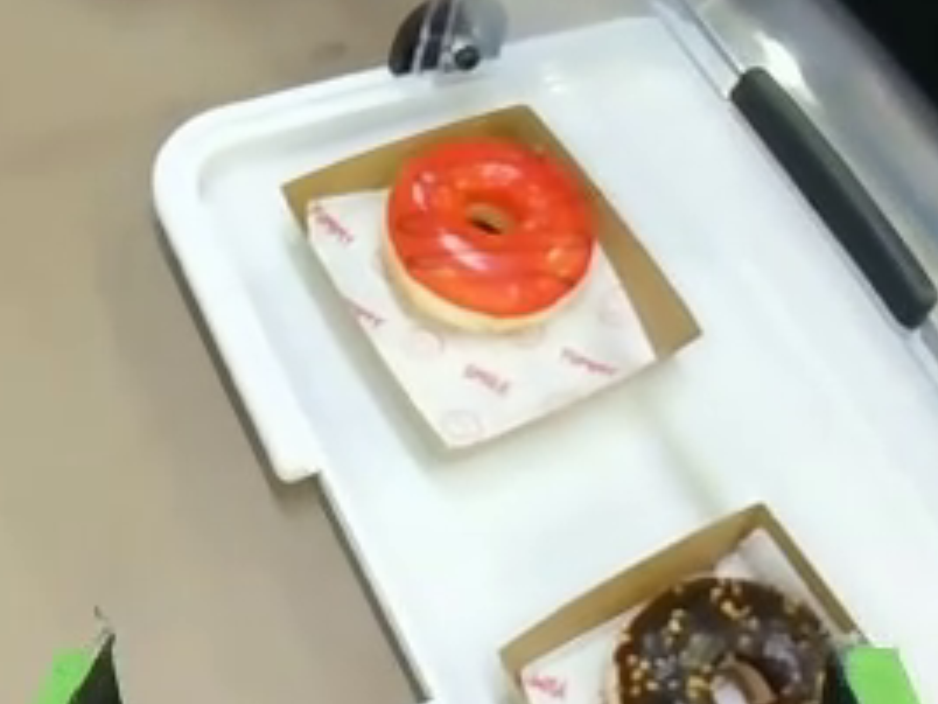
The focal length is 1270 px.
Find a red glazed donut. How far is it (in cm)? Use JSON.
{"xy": [488, 246], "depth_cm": 52.3}
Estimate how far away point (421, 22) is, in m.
0.555
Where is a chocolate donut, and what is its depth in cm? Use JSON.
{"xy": [719, 663], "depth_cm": 44.1}
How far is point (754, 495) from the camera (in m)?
0.515
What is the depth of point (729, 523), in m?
0.473
